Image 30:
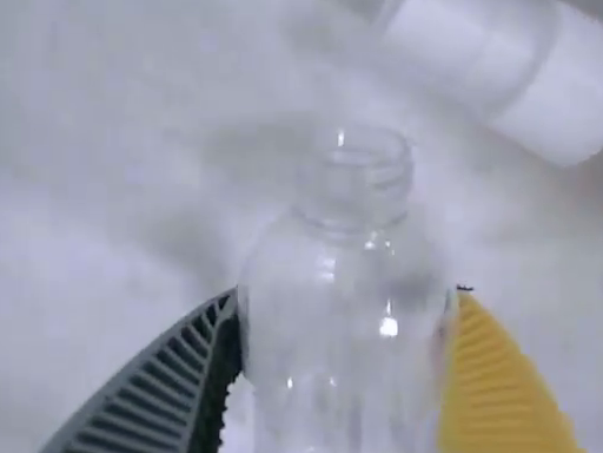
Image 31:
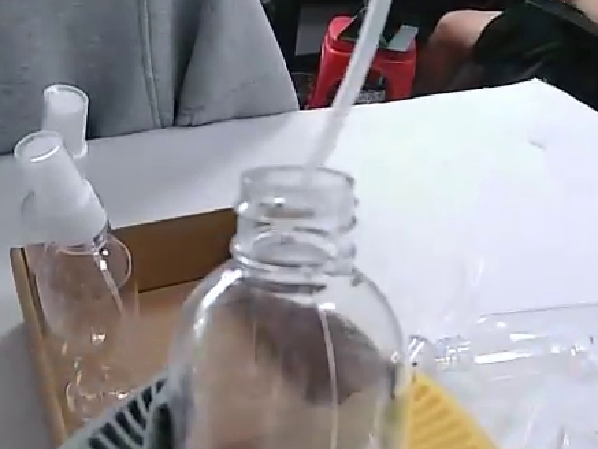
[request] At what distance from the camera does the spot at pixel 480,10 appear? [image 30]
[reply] 10.1 cm.
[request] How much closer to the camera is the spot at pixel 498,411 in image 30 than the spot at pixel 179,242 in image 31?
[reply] 28.1 cm.
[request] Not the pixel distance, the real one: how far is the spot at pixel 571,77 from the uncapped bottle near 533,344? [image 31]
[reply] 123.5 cm.
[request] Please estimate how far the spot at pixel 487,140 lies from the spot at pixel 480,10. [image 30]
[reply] 2.6 cm.
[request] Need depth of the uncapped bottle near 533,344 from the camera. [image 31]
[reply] 38.8 cm.
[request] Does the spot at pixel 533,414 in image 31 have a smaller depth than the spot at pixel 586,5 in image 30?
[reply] No.
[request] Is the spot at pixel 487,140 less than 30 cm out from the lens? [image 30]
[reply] Yes.
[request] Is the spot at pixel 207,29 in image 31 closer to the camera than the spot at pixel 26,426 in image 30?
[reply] No.
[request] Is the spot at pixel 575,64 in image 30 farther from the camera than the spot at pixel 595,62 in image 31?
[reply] No.
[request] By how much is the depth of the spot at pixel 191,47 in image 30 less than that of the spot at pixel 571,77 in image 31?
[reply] 135.2 cm.
